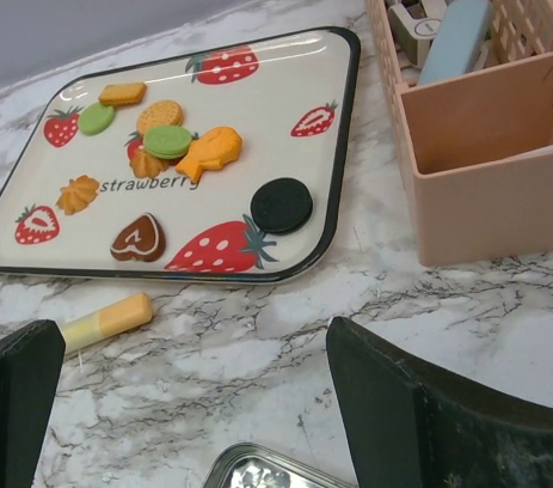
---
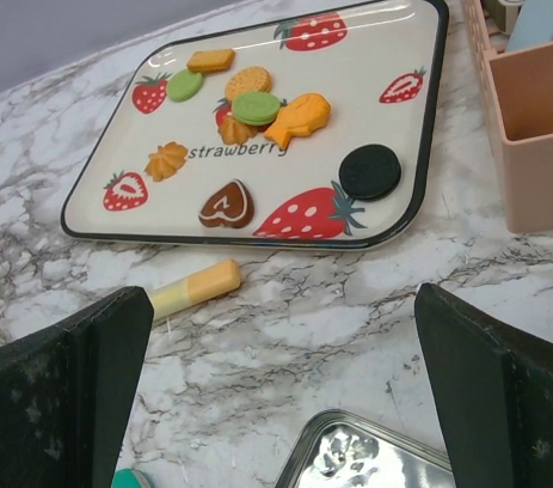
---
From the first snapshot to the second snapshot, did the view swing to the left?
yes
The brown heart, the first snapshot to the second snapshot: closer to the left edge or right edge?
right edge
